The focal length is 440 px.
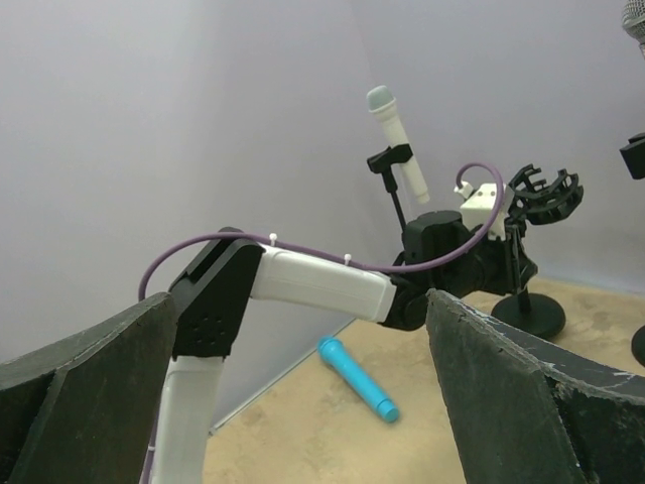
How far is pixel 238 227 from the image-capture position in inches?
32.69

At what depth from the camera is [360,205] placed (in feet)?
3.26

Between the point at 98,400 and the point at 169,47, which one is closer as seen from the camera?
the point at 98,400

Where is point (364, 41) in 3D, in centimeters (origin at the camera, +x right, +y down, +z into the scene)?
(8.8, -42.6, 93.9)

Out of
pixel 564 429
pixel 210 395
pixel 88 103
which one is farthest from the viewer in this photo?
pixel 88 103

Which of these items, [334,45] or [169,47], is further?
[334,45]

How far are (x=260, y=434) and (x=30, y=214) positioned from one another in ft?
1.67

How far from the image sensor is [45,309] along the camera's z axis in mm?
658

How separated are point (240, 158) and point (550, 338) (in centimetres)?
61.1

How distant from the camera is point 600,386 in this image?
71 millimetres

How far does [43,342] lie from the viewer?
2.167 ft

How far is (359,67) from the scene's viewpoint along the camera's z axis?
945 mm

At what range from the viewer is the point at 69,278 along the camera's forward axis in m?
0.67

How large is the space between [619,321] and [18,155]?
37.03 inches

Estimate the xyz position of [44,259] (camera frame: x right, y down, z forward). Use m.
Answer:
(-0.429, 0.027, 0.650)

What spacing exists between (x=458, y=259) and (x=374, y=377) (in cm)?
30.8

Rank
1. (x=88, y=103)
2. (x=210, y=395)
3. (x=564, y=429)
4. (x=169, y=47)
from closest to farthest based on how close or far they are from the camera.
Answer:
(x=564, y=429), (x=210, y=395), (x=88, y=103), (x=169, y=47)

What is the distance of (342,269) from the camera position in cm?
48.7

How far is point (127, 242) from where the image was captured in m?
0.72

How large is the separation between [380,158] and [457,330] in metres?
0.72

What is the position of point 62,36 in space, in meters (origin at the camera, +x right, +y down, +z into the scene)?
(-0.387, -0.306, 0.632)

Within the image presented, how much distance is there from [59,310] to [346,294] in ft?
1.57
